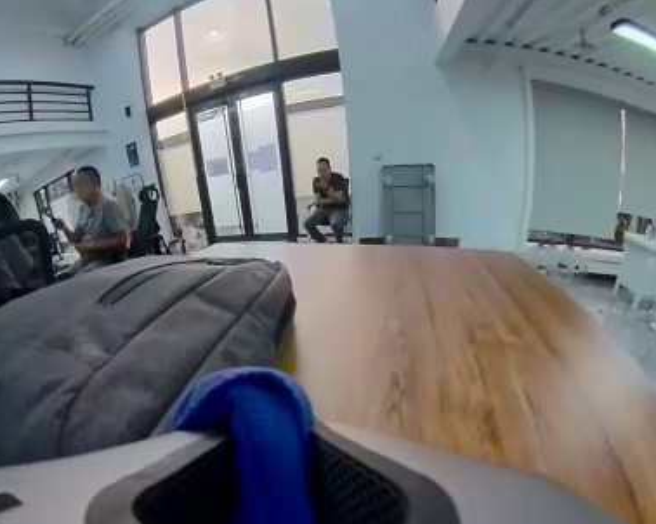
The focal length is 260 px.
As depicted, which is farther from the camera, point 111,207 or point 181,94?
point 181,94

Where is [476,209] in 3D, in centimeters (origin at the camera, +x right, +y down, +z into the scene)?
(194.9, -70.8, 336.1)

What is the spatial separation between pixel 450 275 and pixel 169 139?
535.7 centimetres

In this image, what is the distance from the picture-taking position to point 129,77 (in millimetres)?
3575

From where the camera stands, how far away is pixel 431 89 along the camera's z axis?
305.7 centimetres

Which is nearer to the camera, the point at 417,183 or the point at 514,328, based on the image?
the point at 514,328

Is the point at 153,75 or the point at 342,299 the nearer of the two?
the point at 342,299

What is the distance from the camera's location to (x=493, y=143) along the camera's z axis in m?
3.084

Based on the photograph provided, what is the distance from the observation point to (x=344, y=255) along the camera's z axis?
0.734 metres

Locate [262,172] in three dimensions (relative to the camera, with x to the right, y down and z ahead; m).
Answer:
(-1.014, -1.473, 4.112)

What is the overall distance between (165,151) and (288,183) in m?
2.589

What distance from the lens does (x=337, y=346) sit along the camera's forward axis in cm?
34.2

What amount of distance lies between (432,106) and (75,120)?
621.9 cm

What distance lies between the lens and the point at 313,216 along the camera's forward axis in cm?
348.0

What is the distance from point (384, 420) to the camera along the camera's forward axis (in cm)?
22.5

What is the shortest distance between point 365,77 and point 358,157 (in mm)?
1060

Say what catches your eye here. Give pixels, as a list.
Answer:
- backpack (96,344)
- cloth (245,481)

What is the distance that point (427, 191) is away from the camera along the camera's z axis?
334.2 cm
